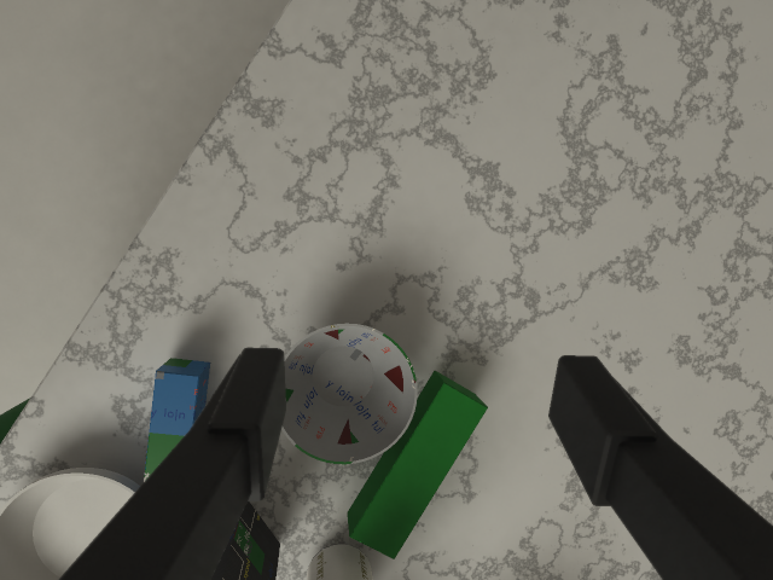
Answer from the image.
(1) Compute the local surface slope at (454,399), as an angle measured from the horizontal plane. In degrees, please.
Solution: 1°
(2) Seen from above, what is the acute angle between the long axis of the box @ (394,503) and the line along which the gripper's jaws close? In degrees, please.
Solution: 60°
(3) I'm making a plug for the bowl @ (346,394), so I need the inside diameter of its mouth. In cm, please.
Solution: 9.8 cm
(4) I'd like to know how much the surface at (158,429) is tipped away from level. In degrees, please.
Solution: 0°
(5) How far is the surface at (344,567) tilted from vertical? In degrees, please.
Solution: 0°
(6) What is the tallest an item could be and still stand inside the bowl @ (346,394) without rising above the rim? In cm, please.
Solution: 5.0 cm
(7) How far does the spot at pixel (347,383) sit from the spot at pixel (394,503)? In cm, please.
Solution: 9.7 cm
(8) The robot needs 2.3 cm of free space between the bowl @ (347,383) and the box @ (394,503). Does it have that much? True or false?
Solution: False
